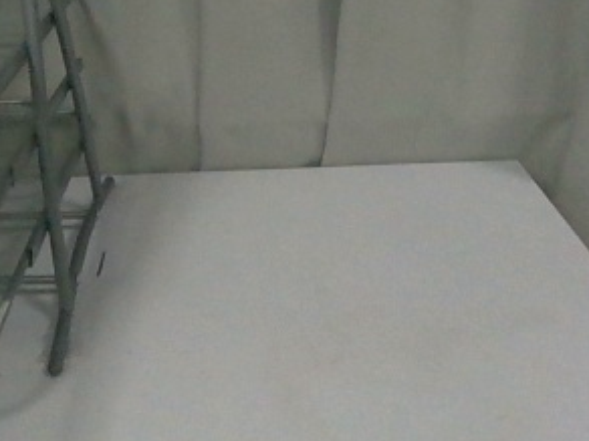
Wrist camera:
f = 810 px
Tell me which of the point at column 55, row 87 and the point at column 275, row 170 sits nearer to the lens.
point at column 55, row 87
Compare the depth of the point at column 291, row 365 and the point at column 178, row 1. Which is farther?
point at column 178, row 1
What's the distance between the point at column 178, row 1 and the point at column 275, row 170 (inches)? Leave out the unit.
7.3
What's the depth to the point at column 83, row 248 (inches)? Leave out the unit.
24.5
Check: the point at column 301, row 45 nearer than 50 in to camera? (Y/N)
Y
